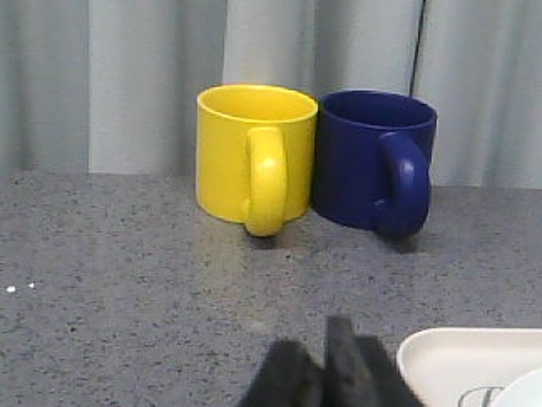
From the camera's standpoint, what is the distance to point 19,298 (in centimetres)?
49.5

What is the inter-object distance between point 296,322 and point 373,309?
52 mm

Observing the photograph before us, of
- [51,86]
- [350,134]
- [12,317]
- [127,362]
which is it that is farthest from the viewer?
[51,86]

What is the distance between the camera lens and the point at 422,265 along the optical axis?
21.99 inches

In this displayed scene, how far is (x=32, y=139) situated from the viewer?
701 mm

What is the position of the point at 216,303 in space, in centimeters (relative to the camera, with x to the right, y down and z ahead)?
(-3.3, 6.1, 49.9)

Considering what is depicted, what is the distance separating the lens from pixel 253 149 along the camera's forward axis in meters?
0.556

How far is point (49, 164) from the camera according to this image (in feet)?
2.336

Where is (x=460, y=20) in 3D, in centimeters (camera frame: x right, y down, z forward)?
(14.6, -14.0, 62.5)

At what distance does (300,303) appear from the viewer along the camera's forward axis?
0.504 meters

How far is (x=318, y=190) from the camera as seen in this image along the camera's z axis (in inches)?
24.38

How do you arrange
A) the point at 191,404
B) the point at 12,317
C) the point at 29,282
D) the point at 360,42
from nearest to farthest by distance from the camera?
the point at 191,404 → the point at 12,317 → the point at 29,282 → the point at 360,42

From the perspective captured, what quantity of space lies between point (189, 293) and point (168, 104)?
0.213 m

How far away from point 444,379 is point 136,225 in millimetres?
256

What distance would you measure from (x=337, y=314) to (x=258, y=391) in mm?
396

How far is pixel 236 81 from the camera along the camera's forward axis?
0.651 meters

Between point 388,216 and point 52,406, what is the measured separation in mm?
268

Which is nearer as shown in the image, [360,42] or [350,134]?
[350,134]

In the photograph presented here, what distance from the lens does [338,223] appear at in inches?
24.09

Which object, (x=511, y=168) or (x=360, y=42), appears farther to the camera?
(x=511, y=168)

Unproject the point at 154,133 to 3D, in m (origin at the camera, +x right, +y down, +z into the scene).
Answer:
(-0.094, -0.057, 0.675)

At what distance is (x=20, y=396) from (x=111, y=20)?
31.9 cm

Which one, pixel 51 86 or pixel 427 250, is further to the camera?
pixel 51 86
